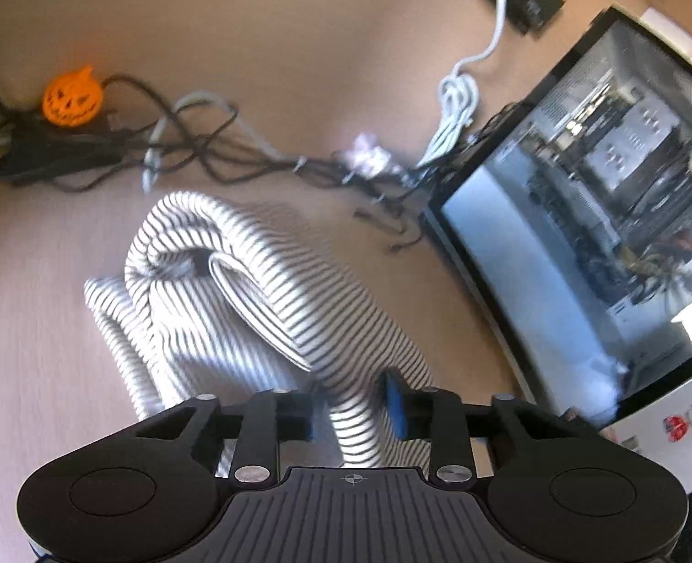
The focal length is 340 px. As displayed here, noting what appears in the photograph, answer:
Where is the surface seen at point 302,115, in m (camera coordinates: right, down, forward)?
(-0.049, -0.183, 0.345)

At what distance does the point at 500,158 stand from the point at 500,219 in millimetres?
100

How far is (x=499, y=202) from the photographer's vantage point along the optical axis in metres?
0.380

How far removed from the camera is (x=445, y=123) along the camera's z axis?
1.327 ft

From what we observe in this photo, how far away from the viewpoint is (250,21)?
0.232 m

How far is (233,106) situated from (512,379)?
42.7cm

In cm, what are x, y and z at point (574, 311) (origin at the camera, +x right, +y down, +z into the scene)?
(24.7, 3.1, 31.0)

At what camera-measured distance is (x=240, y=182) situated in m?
0.310

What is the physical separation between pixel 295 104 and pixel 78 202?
0.237 meters

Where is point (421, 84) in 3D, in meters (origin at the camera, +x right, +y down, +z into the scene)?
(0.090, -0.240, 0.359)

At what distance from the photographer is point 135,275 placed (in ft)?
0.465

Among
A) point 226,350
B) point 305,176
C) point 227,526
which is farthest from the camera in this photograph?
point 305,176

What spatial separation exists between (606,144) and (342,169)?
312 mm

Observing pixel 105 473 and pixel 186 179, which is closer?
pixel 105 473

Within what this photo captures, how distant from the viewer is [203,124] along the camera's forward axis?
266mm

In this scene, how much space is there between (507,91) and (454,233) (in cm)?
23.0

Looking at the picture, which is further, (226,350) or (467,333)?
(467,333)

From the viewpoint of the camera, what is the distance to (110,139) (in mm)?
213

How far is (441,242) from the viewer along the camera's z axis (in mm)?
437

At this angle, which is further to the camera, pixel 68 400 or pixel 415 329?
pixel 415 329

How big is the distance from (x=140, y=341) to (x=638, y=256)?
1.487 feet

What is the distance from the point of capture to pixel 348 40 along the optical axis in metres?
0.285

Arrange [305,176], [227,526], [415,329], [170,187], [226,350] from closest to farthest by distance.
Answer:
[227,526] < [226,350] < [170,187] < [415,329] < [305,176]
